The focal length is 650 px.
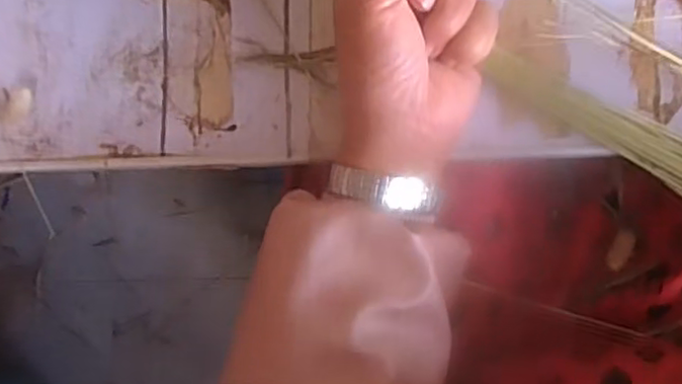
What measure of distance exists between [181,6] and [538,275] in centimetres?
26.2

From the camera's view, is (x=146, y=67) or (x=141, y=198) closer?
(x=146, y=67)

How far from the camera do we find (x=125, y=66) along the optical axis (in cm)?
38.7

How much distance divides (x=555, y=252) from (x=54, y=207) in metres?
0.739

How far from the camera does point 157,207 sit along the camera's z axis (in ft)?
2.981

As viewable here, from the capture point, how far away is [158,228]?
908 millimetres

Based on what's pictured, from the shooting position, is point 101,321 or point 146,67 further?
point 101,321

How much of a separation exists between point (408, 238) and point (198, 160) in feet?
0.492

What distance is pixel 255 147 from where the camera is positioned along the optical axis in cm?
37.1

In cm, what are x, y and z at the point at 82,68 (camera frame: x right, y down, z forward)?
(-14.9, -7.1, 39.2)

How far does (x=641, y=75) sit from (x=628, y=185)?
7.8 cm

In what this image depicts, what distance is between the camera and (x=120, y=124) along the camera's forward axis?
385mm

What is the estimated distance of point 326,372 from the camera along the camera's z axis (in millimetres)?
282

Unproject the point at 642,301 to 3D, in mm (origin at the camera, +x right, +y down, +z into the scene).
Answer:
(177, 65, 370)

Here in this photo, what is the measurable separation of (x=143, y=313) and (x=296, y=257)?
669mm

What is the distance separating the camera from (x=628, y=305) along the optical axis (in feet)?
1.221

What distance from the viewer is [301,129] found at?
0.367 meters

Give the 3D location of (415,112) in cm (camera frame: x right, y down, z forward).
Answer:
(3.6, -3.7, 31.0)

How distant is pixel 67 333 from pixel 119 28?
0.639 m

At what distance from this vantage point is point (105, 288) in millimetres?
903
